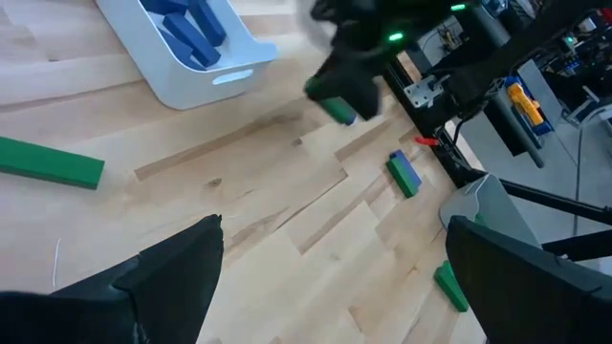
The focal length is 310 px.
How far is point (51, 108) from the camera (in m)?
0.28
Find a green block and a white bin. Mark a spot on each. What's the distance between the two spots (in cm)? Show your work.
Green block: at (31, 161), depth ≈ 24.7 cm
White bin: at (185, 87), depth ≈ 31.8 cm
Offset in the image plane ≈ 12.6 cm
Depth offset = 31.8 - 24.7 = 7.1 cm
Straight-line distance = √(offset in the image plane² + depth offset²) = √(12.6² + 7.1²) = 14.5 cm
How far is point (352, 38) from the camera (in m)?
0.34
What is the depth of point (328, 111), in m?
0.49
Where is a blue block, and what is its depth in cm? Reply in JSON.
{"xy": [177, 24], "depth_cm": 38.2}
